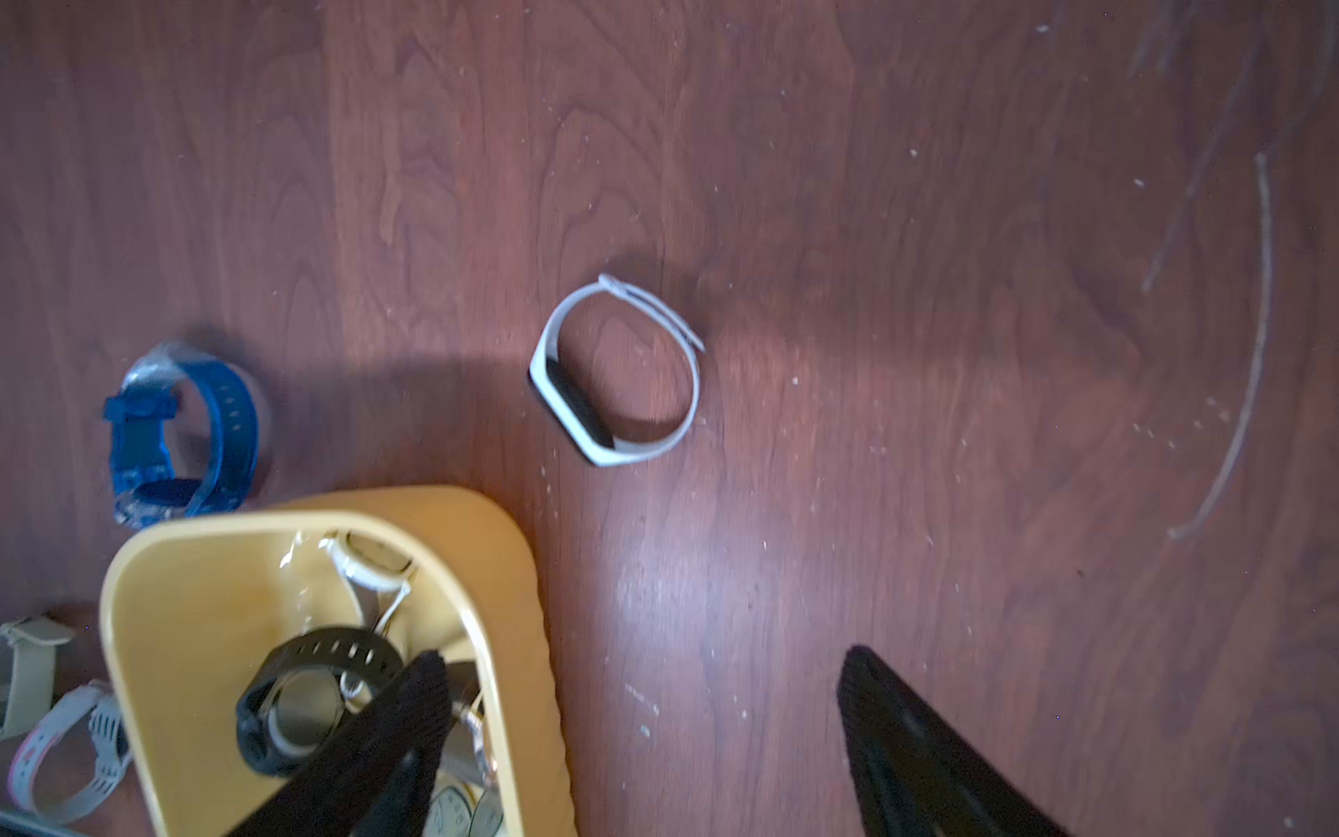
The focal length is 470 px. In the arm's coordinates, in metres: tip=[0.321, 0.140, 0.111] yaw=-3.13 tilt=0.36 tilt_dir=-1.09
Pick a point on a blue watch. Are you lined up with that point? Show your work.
Blue watch: at (155, 495)
Where the gripper would land: (691, 504)
Error right in the image ≈ -0.245 m
Error up in the image ≈ -0.004 m
Image right, in the arm's axes = (cos(yaw), sin(yaw)) = (cos(-3.13), sin(-3.13)) = (-1.000, -0.012)
Image up, in the arm's axes = (-sin(yaw), cos(yaw)) = (0.012, -1.000)
Move = error right × image right + error up × image up = -0.245 × (-1.000, -0.012) + (-0.004) × (0.012, -1.000) = (0.245, 0.007) m
Target = tip + move = (0.321, 0.140) + (0.245, 0.007) = (0.566, 0.147) m
Distance to move = √(0.245² + 0.007²) = 0.245 m
Lined up (within 0.02 m)? 0.245 ≥ 0.02, so no
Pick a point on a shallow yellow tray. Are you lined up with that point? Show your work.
Shallow yellow tray: at (216, 585)
Where the gripper would land: (691, 504)
Error right in the image ≈ -0.212 m
Error up in the image ≈ -0.042 m
Image right, in the arm's axes = (cos(yaw), sin(yaw)) = (cos(-3.13), sin(-3.13)) = (-1.000, -0.012)
Image up, in the arm's axes = (-sin(yaw), cos(yaw)) = (0.012, -1.000)
Move = error right × image right + error up × image up = -0.212 × (-1.000, -0.012) + (-0.042) × (0.012, -1.000) = (0.211, 0.045) m
Target = tip + move = (0.321, 0.140) + (0.211, 0.045) = (0.532, 0.185) m
Distance to move = √(0.211² + 0.045²) = 0.216 m
Lined up (within 0.02 m)? 0.216 ≥ 0.02, so no
